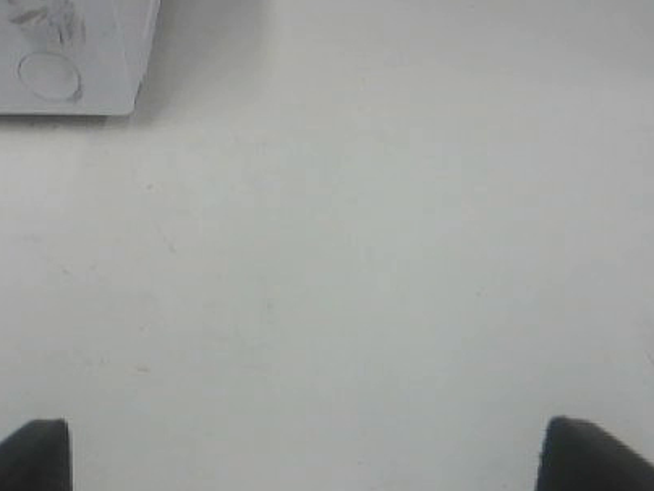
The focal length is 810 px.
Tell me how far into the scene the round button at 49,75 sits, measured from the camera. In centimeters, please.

48.8cm

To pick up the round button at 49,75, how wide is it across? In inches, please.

1.4in

